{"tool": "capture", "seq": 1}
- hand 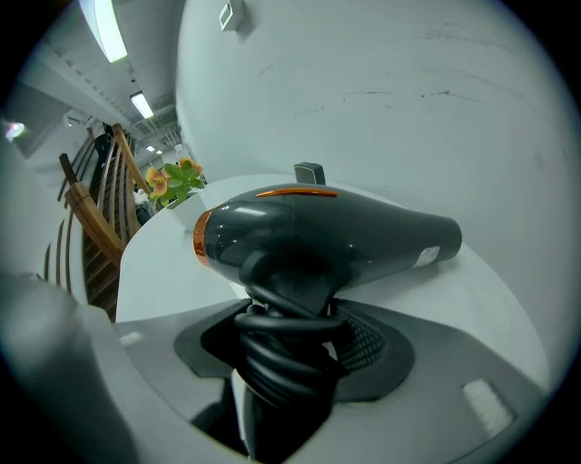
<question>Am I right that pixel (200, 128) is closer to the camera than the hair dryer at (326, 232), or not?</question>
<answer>No.</answer>
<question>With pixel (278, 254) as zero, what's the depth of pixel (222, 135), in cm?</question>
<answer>60.1 cm.</answer>
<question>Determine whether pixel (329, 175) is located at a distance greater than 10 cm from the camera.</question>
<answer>Yes.</answer>
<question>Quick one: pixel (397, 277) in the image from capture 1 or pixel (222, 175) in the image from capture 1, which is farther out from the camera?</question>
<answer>Pixel (222, 175) in the image from capture 1.</answer>
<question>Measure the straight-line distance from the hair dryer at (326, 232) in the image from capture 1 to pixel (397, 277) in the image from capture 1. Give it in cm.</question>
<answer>10.0 cm.</answer>
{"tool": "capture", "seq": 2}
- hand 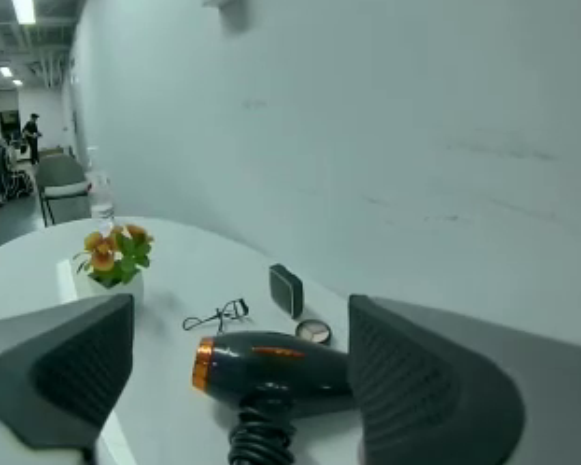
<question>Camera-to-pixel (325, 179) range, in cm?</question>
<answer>44.7 cm.</answer>
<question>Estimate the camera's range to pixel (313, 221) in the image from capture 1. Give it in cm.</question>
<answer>8.5 cm.</answer>
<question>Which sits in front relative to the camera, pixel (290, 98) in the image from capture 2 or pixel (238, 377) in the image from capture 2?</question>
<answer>Pixel (238, 377) in the image from capture 2.</answer>
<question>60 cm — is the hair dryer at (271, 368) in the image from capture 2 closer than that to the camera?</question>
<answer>Yes.</answer>
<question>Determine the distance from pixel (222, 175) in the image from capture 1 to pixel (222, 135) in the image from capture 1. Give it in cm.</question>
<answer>59.6 cm.</answer>
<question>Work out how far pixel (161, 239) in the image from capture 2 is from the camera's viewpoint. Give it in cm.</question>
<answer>67.3 cm.</answer>
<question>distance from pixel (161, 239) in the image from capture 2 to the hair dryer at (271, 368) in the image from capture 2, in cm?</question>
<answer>52.6 cm.</answer>
